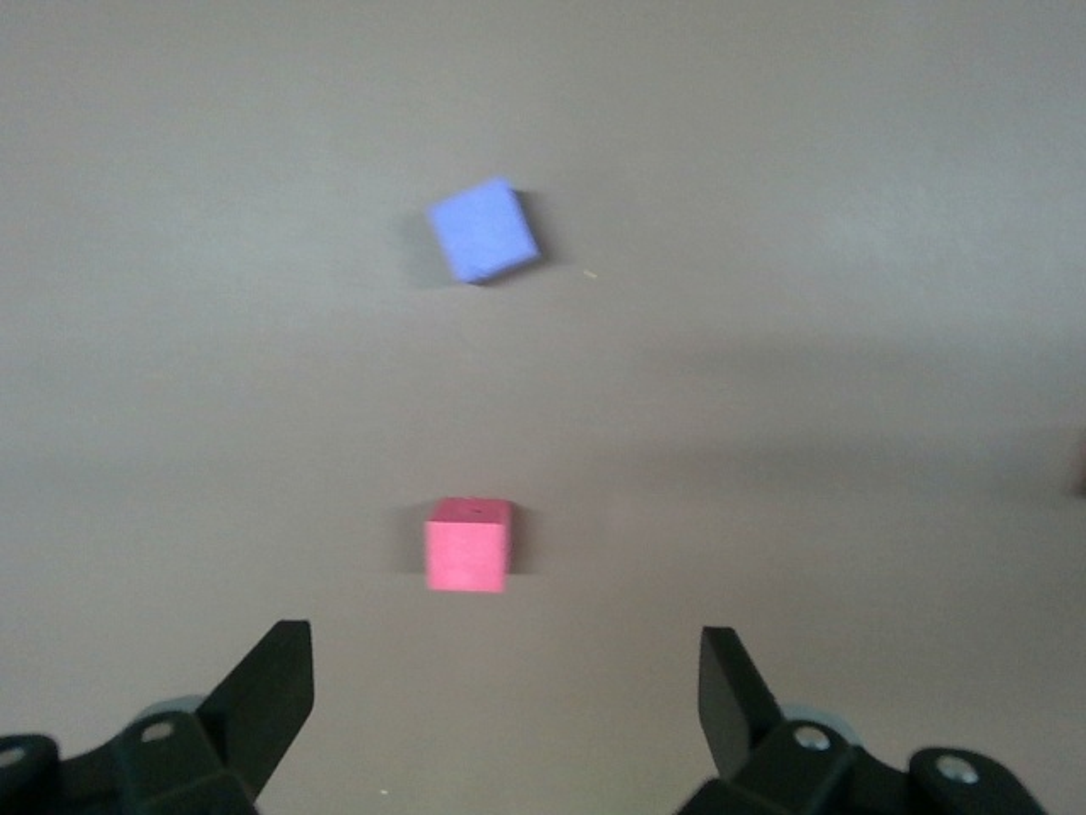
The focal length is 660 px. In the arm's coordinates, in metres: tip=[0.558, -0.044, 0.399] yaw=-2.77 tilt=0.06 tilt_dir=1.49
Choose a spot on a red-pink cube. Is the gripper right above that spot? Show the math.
Red-pink cube: at (467, 547)
Going straight down, the gripper lands at: (550, 418)
Offset right in the picture: about -0.067 m
Offset up in the picture: about -0.095 m
Picture right, in the arm's axes = (cos(yaw), sin(yaw)) = (cos(-2.77), sin(-2.77)) = (-0.932, -0.363)
Picture up, in the arm's axes = (-sin(yaw), cos(yaw)) = (0.363, -0.932)
Move = offset right * picture right + offset up * picture up = -0.067 * (-0.932, -0.363) + (-0.095) * (0.363, -0.932) = (0.028, 0.113) m
Target = tip + move = (0.558, -0.044) + (0.028, 0.113) = (0.586, 0.069) m
Length of the move = sqrt(0.028^2 + 0.113^2) = 0.116 m
Lined up (within 0.02 m)? 0.116 >= 0.02, so no
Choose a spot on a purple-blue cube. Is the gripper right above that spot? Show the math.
Purple-blue cube: at (484, 231)
Going straight down, the gripper lands at: (550, 418)
Offset right in the picture: about -0.044 m
Offset up in the picture: about 0.148 m
Picture right, in the arm's axes = (cos(yaw), sin(yaw)) = (cos(-2.77), sin(-2.77)) = (-0.932, -0.363)
Picture up, in the arm's axes = (-sin(yaw), cos(yaw)) = (0.363, -0.932)
Move = offset right * picture right + offset up * picture up = -0.044 * (-0.932, -0.363) + 0.148 * (0.363, -0.932) = (0.095, -0.122) m
Target = tip + move = (0.558, -0.044) + (0.095, -0.122) = (0.653, -0.166) m
Length of the move = sqrt(0.095^2 + (-0.122)^2) = 0.155 m
Lined up (within 0.02 m)? 0.155 >= 0.02, so no
